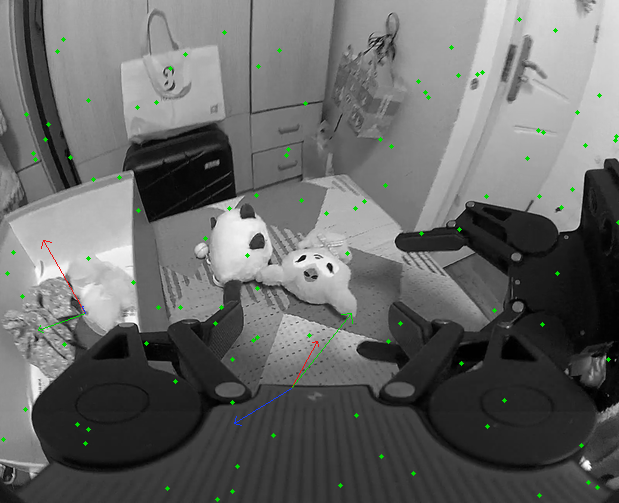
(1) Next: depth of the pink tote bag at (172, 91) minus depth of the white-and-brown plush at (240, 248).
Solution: ~16.7 inches
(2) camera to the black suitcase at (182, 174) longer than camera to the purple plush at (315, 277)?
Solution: yes
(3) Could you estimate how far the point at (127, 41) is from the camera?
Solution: ~23.3 inches
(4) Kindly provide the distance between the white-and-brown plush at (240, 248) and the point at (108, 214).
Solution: ~7.2 inches
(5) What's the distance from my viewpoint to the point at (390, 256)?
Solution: ~14.9 inches
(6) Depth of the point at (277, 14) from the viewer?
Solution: ~31.6 inches
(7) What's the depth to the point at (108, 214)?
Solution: ~11.4 inches
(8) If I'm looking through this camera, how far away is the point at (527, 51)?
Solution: ~20.1 inches
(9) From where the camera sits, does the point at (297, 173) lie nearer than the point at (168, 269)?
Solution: no
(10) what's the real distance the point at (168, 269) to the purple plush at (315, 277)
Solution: ~7.2 inches
